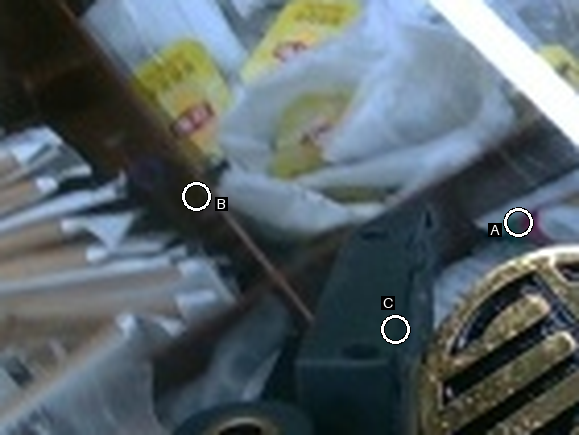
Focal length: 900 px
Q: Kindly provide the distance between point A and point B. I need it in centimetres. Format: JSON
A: {"value_cm": 7.6}
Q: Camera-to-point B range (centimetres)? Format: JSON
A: {"value_cm": 21.5}
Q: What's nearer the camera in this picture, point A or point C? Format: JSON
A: {"value": "point C"}
